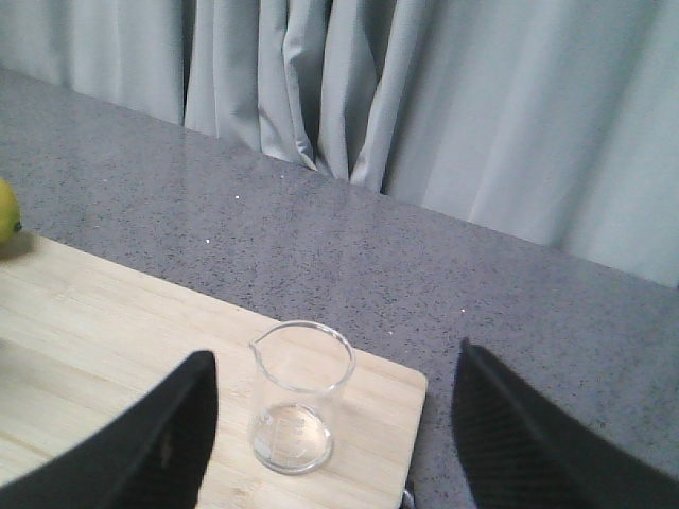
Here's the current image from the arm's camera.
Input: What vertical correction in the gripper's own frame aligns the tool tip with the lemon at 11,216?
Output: Down by 1.4 in.
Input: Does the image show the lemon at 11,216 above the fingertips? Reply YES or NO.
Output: YES.
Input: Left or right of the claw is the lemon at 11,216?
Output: Left.
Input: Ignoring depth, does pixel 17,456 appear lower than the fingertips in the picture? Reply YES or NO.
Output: YES.
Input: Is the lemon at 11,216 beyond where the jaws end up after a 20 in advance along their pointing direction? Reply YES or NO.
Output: NO.
